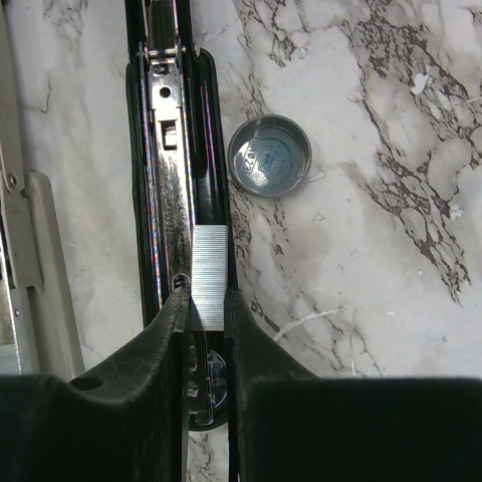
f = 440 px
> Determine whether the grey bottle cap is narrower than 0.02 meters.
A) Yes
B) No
B
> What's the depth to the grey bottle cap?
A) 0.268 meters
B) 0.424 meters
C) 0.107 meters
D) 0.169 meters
D
